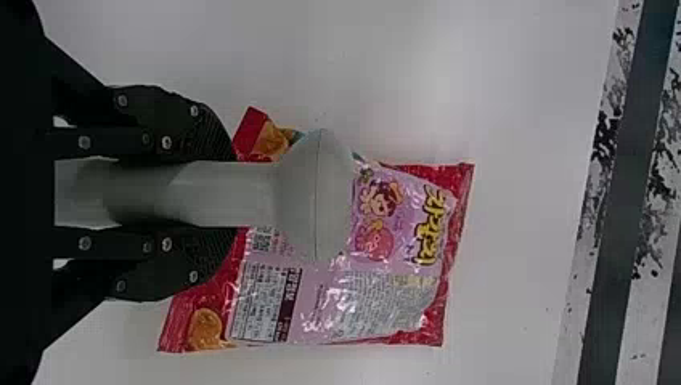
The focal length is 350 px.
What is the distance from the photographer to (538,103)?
426 millimetres

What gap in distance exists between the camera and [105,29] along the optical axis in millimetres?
242

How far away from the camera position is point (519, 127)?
413 millimetres

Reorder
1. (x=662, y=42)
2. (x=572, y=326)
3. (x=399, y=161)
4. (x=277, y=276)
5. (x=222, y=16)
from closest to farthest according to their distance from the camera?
(x=277, y=276), (x=222, y=16), (x=399, y=161), (x=572, y=326), (x=662, y=42)

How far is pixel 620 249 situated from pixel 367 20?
2087mm

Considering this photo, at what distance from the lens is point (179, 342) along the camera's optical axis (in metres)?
0.234

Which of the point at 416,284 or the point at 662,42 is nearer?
the point at 416,284

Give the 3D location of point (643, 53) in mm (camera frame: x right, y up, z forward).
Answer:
(1583, 733, 1844)

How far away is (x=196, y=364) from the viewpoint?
271 mm

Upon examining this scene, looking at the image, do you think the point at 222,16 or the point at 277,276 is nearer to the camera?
the point at 277,276

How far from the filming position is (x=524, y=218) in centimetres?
41.8

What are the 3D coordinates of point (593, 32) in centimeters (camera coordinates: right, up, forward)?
(33.6, 21.5, 46.9)

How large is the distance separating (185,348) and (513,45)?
44.8cm

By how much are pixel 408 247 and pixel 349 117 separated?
128mm

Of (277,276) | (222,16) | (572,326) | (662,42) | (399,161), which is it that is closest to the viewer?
(277,276)

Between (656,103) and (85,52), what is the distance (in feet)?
8.371

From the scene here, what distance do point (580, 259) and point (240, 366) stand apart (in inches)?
72.49

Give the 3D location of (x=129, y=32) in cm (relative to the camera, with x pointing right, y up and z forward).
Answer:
(-15.5, 11.4, 24.8)

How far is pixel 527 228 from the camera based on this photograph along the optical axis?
1.382 feet

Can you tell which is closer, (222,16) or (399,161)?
(222,16)

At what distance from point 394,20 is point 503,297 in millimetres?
330

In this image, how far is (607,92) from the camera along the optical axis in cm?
172.8

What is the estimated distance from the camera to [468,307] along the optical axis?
384 millimetres
